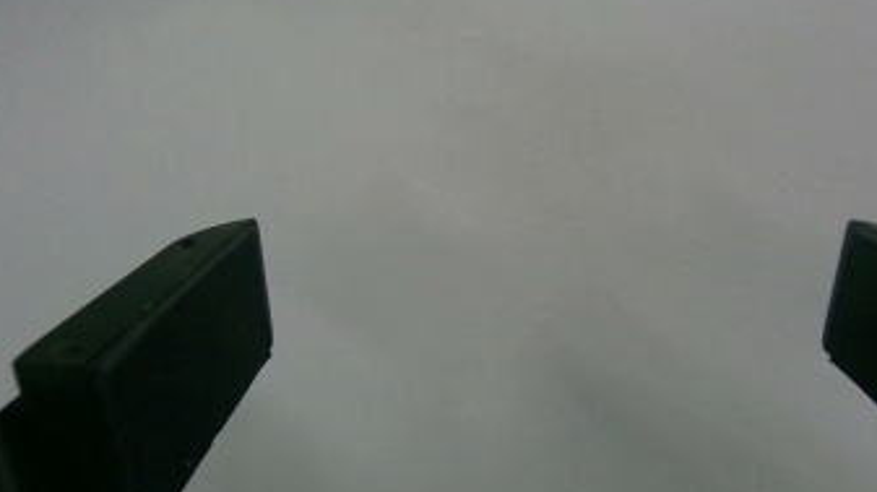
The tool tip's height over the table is 5 cm.
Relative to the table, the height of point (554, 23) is 0 cm.
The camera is 16 cm above the table.
